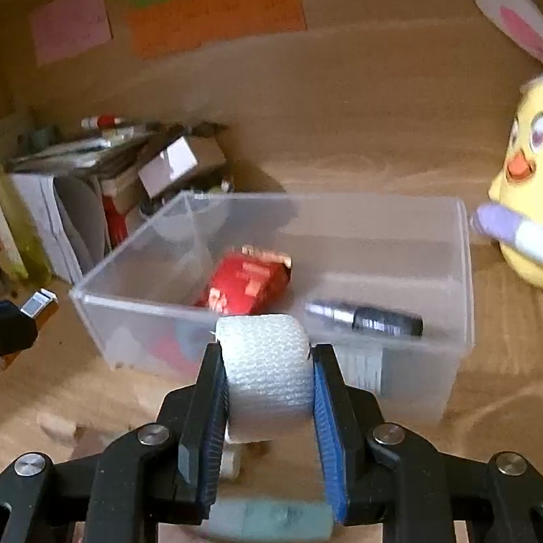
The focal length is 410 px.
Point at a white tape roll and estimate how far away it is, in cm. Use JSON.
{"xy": [265, 369], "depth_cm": 11.1}
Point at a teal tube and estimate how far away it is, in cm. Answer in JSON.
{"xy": [273, 522], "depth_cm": 17.1}
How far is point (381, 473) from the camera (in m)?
0.067
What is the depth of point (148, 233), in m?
0.337
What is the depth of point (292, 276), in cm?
37.1
